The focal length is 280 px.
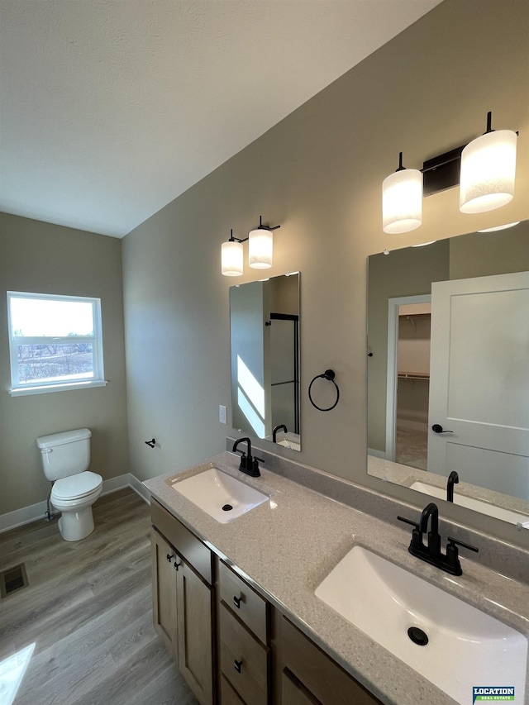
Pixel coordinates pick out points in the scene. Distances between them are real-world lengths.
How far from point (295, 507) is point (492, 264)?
1.15m

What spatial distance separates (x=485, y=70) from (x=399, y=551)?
5.03ft

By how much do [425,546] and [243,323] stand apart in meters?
1.31

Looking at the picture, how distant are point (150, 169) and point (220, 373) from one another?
1.41m

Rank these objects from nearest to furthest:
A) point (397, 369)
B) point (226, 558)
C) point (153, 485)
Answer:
point (226, 558)
point (397, 369)
point (153, 485)

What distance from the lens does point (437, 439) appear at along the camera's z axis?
103cm

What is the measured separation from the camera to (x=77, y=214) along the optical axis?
246 cm

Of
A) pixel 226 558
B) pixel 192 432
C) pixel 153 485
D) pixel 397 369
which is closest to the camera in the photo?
pixel 226 558

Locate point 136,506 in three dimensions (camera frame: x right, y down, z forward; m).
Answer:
(-1.26, 1.52, 2.80)

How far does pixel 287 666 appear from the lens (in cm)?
80

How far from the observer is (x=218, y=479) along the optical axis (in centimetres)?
159

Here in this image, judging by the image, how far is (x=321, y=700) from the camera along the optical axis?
71cm

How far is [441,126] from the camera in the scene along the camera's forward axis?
955 mm

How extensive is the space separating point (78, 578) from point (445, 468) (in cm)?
245

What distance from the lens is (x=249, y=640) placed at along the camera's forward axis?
0.91 m

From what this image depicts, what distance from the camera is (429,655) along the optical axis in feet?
2.41

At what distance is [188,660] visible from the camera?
48.8 inches

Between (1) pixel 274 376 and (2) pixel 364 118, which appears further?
(1) pixel 274 376

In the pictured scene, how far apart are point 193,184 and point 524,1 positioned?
1.77m

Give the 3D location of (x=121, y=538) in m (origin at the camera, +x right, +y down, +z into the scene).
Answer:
(-1.19, 1.54, 2.35)

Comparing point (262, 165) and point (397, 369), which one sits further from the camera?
point (262, 165)

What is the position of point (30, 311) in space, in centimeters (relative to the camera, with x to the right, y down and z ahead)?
(-214, -38, 260)
